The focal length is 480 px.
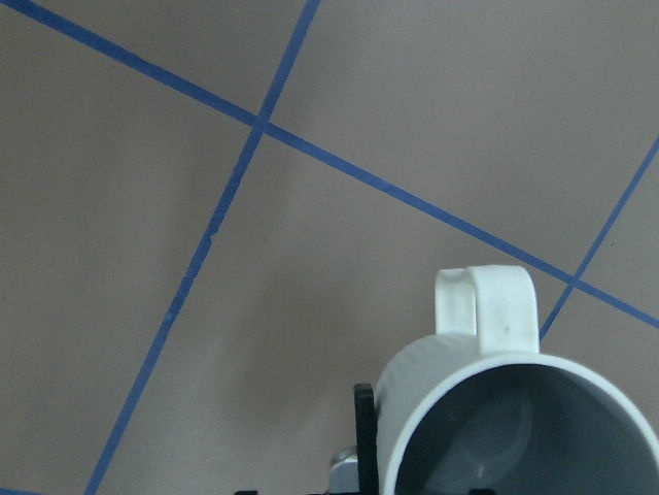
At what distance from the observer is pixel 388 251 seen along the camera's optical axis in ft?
1.521

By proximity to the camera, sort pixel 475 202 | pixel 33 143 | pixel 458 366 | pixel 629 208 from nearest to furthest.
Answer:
pixel 458 366, pixel 33 143, pixel 475 202, pixel 629 208

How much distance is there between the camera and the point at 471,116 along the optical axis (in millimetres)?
442

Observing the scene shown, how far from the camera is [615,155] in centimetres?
50.1

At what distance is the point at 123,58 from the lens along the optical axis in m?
0.350

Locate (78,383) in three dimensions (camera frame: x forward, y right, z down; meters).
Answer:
(0.420, -0.221, 0.118)

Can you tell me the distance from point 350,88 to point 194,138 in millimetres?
136

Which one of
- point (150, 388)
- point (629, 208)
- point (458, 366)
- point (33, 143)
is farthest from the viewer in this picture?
point (629, 208)

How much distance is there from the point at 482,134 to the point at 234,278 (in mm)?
267

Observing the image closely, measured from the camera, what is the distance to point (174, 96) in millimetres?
368

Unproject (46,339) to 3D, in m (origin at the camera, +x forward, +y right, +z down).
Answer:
(0.400, -0.237, 0.076)

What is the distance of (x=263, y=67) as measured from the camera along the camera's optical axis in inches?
14.92

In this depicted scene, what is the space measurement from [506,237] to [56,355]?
1.438 ft

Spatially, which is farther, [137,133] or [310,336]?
[310,336]

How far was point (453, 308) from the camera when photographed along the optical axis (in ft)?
0.696

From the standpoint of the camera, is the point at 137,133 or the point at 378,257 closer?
the point at 137,133

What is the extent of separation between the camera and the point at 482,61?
42.8 centimetres

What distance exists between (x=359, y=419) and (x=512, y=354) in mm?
66

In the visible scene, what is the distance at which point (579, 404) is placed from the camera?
0.651ft

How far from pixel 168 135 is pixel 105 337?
0.599 ft

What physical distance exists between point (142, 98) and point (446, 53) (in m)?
0.256

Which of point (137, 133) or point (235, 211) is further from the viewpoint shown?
point (235, 211)

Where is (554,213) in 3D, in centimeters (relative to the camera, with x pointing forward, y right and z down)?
(50.4, 23.7, -3.7)
